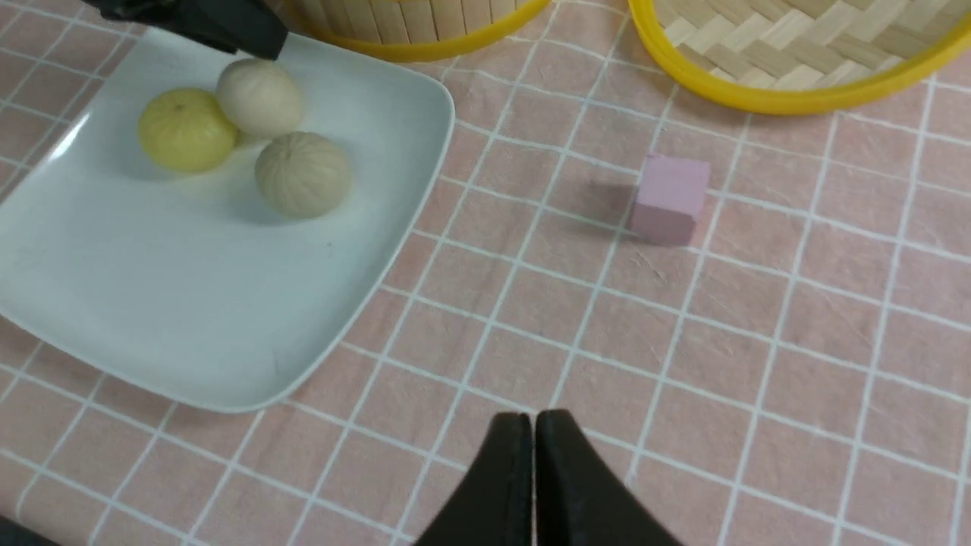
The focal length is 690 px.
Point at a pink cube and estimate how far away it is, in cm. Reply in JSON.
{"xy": [665, 214], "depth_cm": 36.2}
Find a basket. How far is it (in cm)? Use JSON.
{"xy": [787, 58], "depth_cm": 42.0}
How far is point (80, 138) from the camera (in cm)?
43.5
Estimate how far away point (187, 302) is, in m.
0.390
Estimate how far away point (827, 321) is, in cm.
35.9
